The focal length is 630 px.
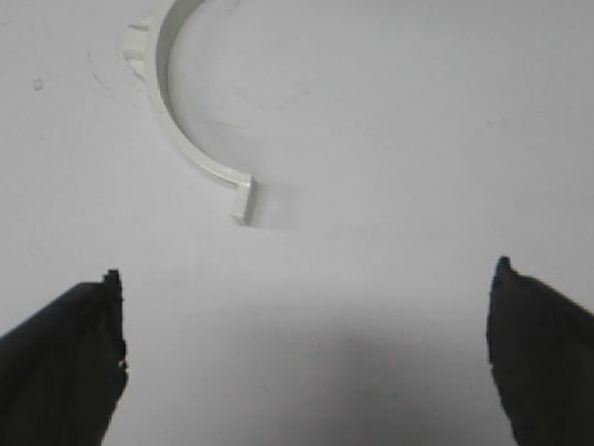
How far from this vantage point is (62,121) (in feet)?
1.011

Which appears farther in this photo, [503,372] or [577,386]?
[503,372]

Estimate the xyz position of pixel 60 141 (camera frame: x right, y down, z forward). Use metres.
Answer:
(-0.115, -0.040, 0.306)

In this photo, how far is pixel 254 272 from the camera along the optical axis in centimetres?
29.2

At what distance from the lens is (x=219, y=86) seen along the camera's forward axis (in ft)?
1.010

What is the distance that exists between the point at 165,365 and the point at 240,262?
0.183 feet

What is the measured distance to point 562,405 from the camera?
95 mm

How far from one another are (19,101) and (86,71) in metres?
0.036

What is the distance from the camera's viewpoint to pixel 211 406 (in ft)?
0.931

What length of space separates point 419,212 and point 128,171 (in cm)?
14.0

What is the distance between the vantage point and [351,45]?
0.307m

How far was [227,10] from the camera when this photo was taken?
31.5 centimetres

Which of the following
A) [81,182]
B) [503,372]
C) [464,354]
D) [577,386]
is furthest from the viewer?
[81,182]

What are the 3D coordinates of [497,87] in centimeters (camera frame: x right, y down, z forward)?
(9.7, -6.5, 30.0)

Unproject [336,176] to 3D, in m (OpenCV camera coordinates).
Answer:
(0.019, -0.022, 0.297)

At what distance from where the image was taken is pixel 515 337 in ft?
0.366

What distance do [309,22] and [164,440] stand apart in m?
0.207

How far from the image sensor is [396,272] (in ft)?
0.947

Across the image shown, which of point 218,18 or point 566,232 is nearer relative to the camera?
point 566,232

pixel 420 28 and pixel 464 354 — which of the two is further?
pixel 420 28

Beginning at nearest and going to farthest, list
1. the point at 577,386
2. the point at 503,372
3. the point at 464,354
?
1. the point at 577,386
2. the point at 503,372
3. the point at 464,354

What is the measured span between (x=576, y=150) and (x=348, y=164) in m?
0.106
